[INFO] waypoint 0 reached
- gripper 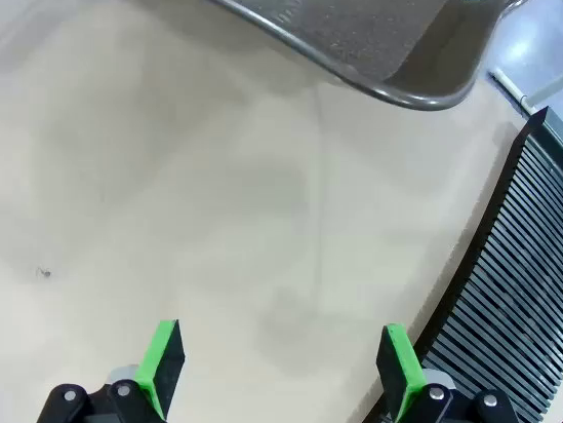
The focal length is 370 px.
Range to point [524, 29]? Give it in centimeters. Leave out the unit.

39.0

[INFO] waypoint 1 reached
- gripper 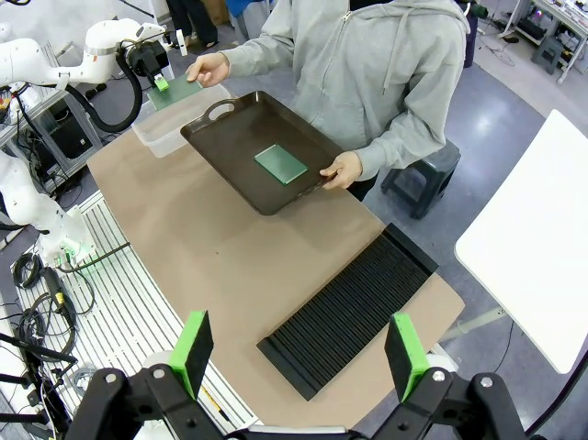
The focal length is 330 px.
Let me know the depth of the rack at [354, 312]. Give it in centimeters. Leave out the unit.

78.6

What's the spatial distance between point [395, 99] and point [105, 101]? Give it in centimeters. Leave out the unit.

257.5

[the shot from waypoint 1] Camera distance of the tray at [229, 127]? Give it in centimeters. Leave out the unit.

86.7

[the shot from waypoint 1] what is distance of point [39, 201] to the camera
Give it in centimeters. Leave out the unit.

76.3

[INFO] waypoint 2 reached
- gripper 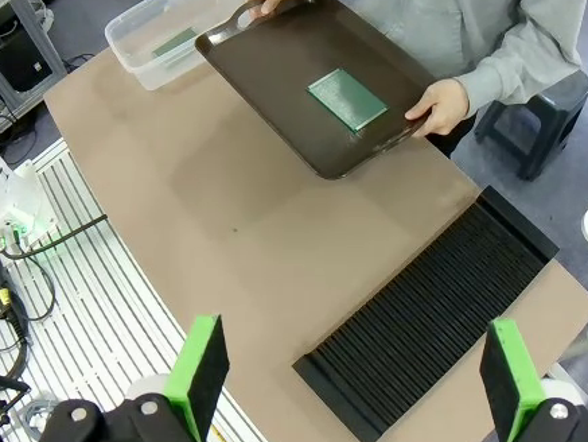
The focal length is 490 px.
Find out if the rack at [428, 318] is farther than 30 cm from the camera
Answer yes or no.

yes

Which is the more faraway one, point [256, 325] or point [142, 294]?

point [142, 294]

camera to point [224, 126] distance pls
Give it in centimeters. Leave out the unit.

99.0

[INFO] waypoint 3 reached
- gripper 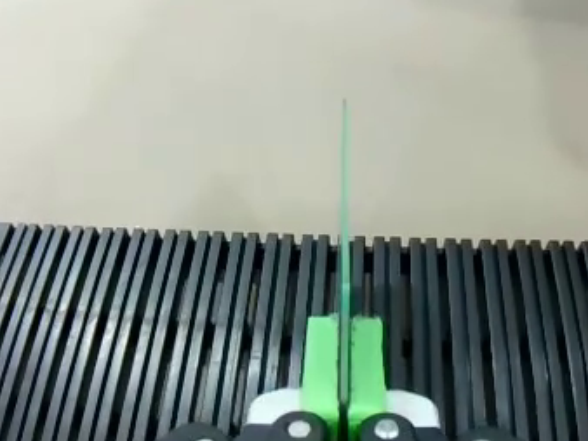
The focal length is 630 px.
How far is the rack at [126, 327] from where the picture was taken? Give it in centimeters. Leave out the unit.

25.3

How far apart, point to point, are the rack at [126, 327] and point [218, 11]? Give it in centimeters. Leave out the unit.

26.1

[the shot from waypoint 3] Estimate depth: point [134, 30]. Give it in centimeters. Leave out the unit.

42.2

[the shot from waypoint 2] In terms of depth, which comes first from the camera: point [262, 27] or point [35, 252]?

point [262, 27]

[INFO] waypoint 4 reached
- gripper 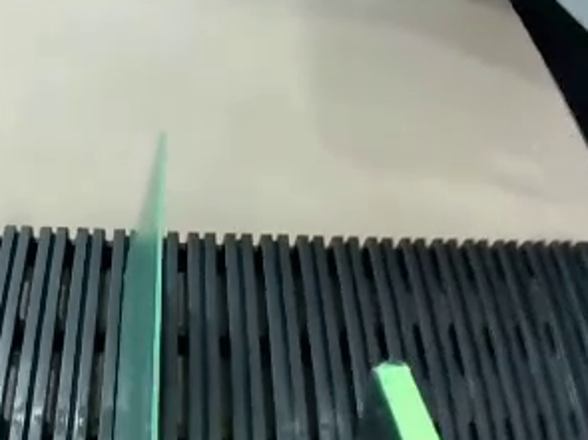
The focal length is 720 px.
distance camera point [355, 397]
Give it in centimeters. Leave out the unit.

26.4

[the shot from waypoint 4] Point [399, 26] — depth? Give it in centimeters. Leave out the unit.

46.8

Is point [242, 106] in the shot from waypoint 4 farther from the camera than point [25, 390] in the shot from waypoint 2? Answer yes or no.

no

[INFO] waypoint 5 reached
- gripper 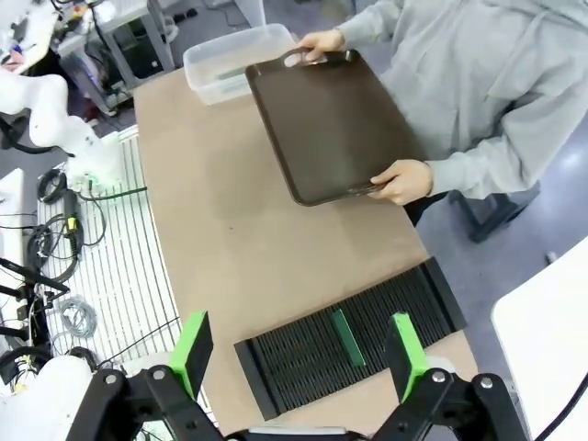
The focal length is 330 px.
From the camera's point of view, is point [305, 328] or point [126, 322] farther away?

point [126, 322]

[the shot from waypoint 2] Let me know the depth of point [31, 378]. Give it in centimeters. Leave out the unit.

95.1

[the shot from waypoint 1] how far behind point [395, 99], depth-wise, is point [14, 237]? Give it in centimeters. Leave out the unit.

108.8

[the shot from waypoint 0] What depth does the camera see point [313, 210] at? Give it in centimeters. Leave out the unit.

28.0

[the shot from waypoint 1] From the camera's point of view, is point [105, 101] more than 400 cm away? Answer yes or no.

no

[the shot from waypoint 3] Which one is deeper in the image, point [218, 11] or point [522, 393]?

point [218, 11]

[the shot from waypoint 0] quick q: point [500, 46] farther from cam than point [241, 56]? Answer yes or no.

yes

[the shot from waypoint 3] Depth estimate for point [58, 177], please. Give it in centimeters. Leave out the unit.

34.0

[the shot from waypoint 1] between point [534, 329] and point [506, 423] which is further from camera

point [534, 329]

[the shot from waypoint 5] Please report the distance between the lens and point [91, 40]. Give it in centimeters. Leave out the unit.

140.4

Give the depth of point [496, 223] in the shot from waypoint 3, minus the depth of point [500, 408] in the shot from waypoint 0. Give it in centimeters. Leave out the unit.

21.6

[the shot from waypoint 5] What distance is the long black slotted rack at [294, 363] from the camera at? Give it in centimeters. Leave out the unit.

65.7

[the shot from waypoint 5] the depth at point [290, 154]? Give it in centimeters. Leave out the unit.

64.4

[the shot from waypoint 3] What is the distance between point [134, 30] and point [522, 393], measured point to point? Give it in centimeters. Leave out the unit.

34.9

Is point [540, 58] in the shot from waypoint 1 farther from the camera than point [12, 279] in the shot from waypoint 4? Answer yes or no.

yes

